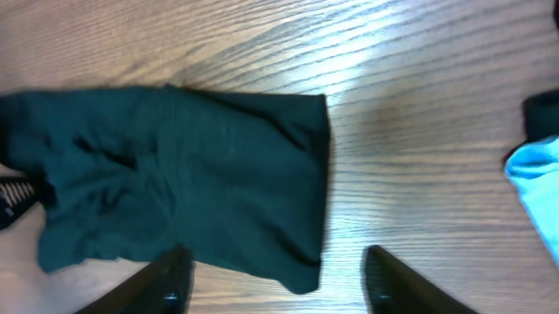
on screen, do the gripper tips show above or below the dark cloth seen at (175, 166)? below
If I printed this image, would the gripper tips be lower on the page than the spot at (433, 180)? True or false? true
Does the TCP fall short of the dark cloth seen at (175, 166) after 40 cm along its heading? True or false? false
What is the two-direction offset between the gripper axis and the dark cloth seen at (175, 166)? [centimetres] 11.0 cm to the left, 6.6 cm down
